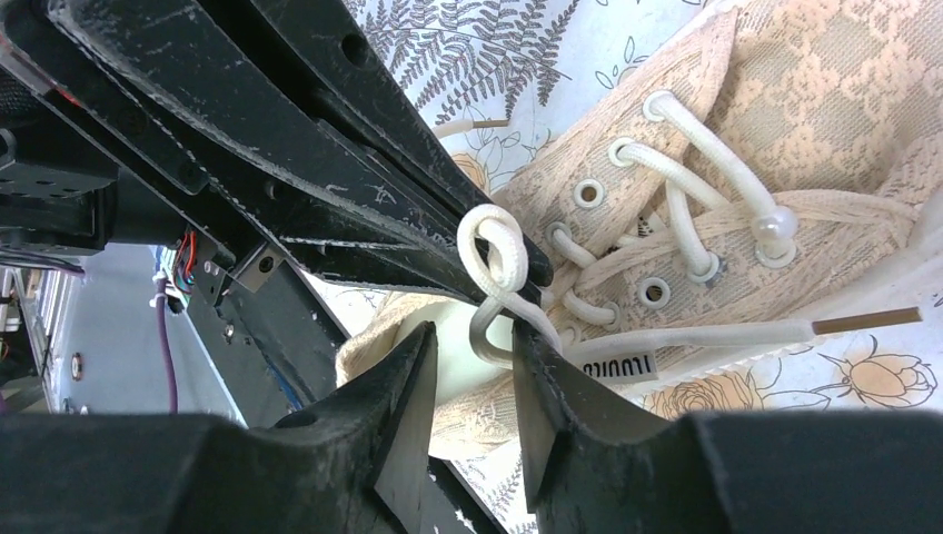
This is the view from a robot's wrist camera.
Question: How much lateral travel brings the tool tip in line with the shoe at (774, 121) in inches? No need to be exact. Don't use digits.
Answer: right by three inches

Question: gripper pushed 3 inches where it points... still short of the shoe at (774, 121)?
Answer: no

